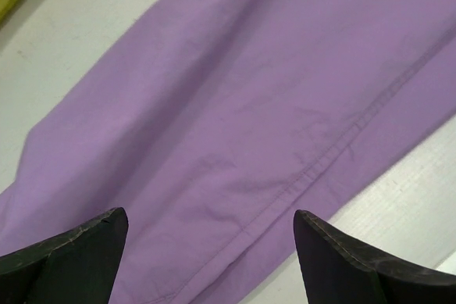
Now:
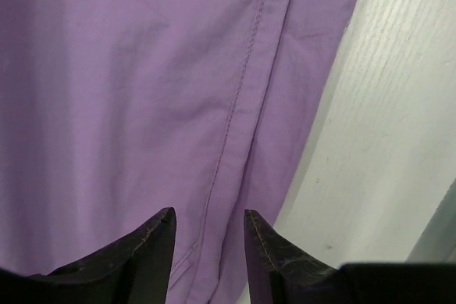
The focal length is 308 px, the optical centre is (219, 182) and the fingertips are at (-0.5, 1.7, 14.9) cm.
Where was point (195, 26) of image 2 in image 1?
[250, 177]
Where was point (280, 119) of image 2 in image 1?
[266, 250]
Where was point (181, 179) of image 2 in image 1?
[188, 249]
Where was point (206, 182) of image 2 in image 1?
[202, 260]
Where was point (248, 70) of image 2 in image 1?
[262, 214]
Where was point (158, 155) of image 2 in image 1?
[182, 226]
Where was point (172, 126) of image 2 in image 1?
[203, 216]
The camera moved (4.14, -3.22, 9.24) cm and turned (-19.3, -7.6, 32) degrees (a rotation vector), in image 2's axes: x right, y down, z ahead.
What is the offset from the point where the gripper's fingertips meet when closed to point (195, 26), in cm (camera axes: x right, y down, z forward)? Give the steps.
In image 1: (250, 177)
Lens distortion: small
Without the rotation = (250, 177) rotated by (19.3, 7.6, -32) degrees = (256, 43)
Disparity in x = 256 - 195 = 61 px
Pixels from centre = 256 - 219 = 37 px
Depth = (focal length · move right - pixels from centre · move ahead) / disparity = (308 · 4.14 - 37 · 9.24) / 61 = (1275.12 - 341.88) / 61 = 933.24 / 61 = 15.3 cm
Right of the camera = (x - centre x) · depth / focal length = (195 - 219) · 15.3 / 308 = -1.2 cm
Down from the camera = (y - centre y) · depth / focal length = (26 - 182) · 15.3 / 308 = -7.7 cm
Offset = (right, down, depth) - fingertips = (-1.2, -7.7, 15.3) - (-0.5, 1.7, 14.9) = (-0.7, -9.4, 0.4) cm
Between the fingers? no
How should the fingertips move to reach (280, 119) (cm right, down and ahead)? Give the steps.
In image 1: (266, 250)
Lens distortion: small
Without the rotation = (266, 250) rotated by (19.3, 7.6, -32) degrees = (308, 103)
Disparity in x = 308 - 280 = 28 px
Pixels from centre = 308 - 219 = 89 px
Depth = (focal length · move right - pixels from centre · move ahead) / disparity = (308 · 4.14 - 89 · 9.24) / 28 = (1275.12 - 822.36) / 28 = 452.76 / 28 = 16.2 cm
Right of the camera = (x - centre x) · depth / focal length = (280 - 219) · 16.2 / 308 = 3.2 cm
Down from the camera = (y - centre y) · depth / focal length = (119 - 182) · 16.2 / 308 = -3.3 cm
Offset = (right, down, depth) - fingertips = (3.2, -3.3, 16.2) - (-0.5, 1.7, 14.9) = (3.7, -5.0, 1.3) cm
Between the fingers? no
